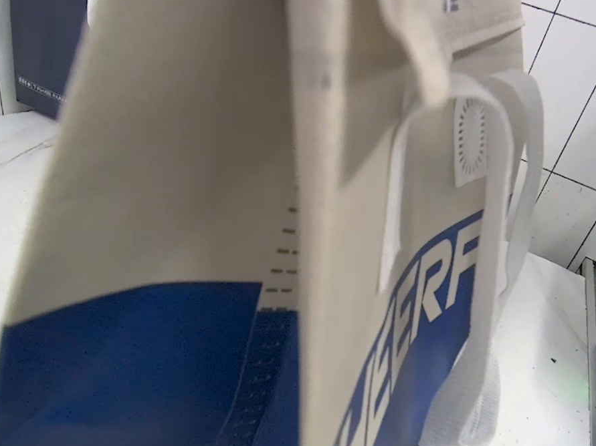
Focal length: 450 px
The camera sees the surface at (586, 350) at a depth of 0.43 m.
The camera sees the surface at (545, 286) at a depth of 0.52 m.
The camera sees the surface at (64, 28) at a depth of 0.55 m.
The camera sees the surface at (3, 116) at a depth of 0.58 m.
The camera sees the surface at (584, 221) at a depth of 0.59 m.
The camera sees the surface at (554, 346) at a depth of 0.42 m.
